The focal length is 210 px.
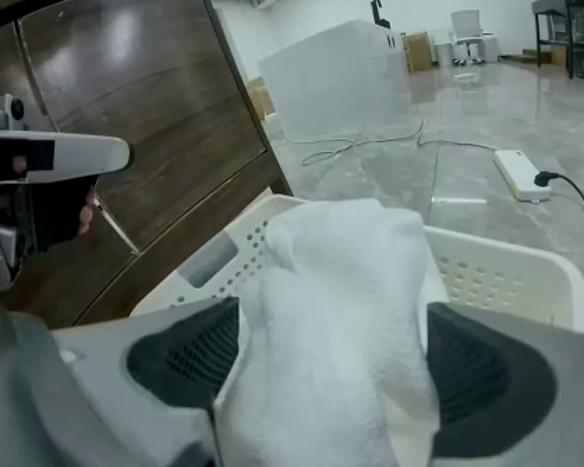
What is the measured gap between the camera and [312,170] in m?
0.845

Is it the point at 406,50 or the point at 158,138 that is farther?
the point at 406,50

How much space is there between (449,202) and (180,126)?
24.02 inches

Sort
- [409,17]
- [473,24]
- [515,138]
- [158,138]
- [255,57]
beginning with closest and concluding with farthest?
[158,138] < [515,138] < [473,24] < [409,17] < [255,57]

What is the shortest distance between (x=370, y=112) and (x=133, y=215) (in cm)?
111.9

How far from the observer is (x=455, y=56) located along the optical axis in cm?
215.7

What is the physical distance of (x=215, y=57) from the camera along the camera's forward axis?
0.369 meters

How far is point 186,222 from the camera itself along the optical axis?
401 millimetres

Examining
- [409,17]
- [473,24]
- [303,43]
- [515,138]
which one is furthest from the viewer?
[409,17]

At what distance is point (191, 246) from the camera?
414 millimetres

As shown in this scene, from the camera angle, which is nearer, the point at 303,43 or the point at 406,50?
the point at 303,43

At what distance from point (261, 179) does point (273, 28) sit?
5.985 metres

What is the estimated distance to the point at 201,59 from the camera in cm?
34.8

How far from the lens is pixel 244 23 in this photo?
3.361 meters

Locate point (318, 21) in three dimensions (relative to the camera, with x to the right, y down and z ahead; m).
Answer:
(0.397, -4.682, 3.280)

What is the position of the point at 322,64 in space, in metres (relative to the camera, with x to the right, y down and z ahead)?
(0.135, -0.892, 0.897)

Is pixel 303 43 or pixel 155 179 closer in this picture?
pixel 155 179

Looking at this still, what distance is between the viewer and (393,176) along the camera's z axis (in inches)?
23.01

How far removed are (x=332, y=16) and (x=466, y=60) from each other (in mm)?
3015

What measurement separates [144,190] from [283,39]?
19.621 feet

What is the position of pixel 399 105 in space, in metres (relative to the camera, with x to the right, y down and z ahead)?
(0.749, -0.907, 1.198)

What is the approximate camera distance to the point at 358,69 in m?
0.816

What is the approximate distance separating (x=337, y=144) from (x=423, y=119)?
48.0cm
